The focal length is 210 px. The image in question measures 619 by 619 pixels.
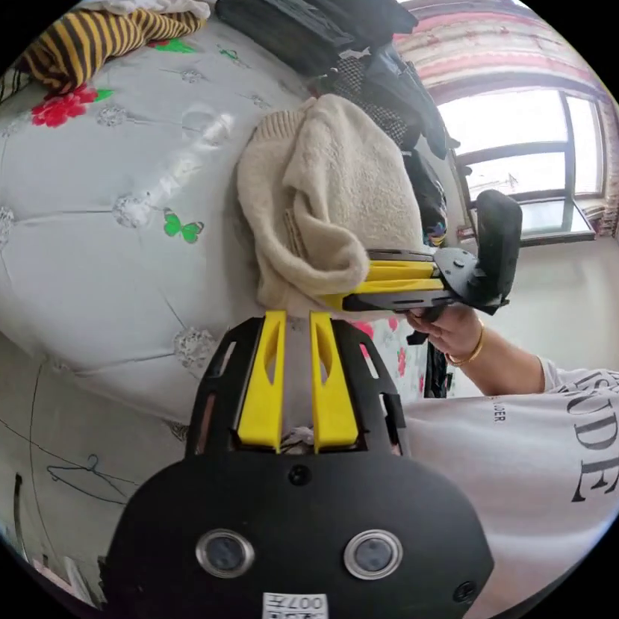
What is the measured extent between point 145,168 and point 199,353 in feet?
0.58

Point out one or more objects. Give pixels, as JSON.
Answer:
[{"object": "beige fuzzy knit long-sleeve garment", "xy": [331, 194]}, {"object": "bright window", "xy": [518, 150]}]

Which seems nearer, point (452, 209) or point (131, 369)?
point (131, 369)

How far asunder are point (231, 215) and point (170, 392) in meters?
0.18

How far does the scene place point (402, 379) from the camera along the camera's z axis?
0.55 m

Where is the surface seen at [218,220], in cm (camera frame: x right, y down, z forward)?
(-9.1, -8.9, 18.9)

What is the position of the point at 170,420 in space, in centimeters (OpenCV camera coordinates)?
(-12.0, 9.5, 14.3)

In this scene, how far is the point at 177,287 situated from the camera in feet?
0.50

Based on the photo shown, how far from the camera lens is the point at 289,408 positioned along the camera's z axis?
0.751 feet

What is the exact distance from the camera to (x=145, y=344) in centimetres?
12.9

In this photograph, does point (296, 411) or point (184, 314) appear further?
point (296, 411)

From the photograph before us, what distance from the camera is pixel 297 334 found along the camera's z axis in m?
0.25

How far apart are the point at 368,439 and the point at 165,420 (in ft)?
0.57

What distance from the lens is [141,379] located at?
0.409 feet

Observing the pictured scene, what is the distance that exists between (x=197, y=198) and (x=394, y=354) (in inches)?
20.48

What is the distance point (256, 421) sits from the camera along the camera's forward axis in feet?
0.21

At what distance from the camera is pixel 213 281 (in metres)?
0.18

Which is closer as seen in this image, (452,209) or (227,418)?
(227,418)
